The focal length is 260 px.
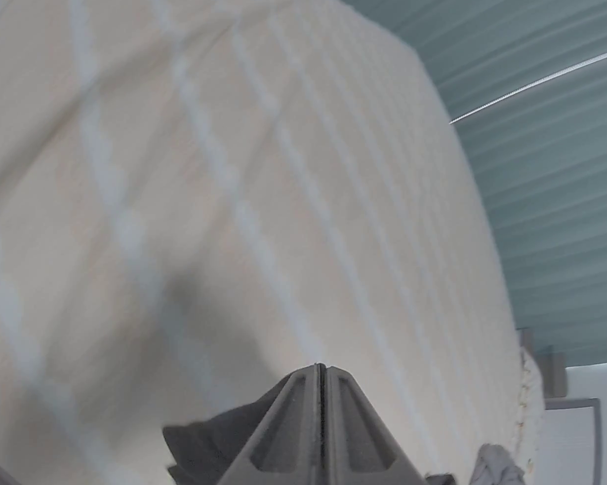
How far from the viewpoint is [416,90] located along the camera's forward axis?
601mm

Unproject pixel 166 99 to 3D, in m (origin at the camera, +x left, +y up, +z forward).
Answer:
(0.098, 0.100, 0.154)

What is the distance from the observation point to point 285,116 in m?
0.230

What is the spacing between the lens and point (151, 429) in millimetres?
109

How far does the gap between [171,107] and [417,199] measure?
14.40 inches

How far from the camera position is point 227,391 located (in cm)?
14.3

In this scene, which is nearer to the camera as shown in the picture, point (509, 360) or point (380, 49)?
point (380, 49)

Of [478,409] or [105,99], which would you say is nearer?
[105,99]

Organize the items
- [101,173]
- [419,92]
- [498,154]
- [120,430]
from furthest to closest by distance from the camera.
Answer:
1. [498,154]
2. [419,92]
3. [101,173]
4. [120,430]

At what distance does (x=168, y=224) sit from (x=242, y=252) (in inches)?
2.05

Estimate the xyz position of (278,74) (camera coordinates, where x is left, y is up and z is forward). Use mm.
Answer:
(28, 174, 236)

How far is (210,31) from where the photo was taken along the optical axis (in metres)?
0.188

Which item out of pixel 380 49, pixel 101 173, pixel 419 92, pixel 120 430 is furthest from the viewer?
pixel 419 92

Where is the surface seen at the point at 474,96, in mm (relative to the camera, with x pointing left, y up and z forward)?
(-787, 684, 935)

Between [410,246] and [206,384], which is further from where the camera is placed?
[410,246]

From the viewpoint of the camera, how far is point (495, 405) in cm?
52.7

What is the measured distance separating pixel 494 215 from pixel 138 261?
1448mm

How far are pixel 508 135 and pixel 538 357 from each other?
1396 mm

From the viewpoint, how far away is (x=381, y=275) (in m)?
0.273

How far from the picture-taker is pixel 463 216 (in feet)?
1.906

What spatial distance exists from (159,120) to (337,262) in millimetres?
181

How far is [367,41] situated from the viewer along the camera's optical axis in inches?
17.98

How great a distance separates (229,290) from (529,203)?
1.405m
